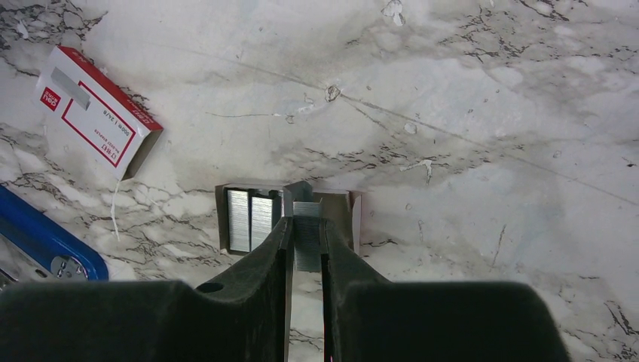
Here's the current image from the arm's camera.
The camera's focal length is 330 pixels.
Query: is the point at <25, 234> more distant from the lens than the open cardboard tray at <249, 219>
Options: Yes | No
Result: Yes
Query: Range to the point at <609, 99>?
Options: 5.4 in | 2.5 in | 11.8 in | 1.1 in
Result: 5.4 in
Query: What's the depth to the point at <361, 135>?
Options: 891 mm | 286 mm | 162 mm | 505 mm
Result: 162 mm
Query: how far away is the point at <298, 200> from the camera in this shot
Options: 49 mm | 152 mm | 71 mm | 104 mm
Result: 152 mm
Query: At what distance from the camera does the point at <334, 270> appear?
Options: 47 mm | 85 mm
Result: 85 mm
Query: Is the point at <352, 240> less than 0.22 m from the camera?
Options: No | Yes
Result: Yes
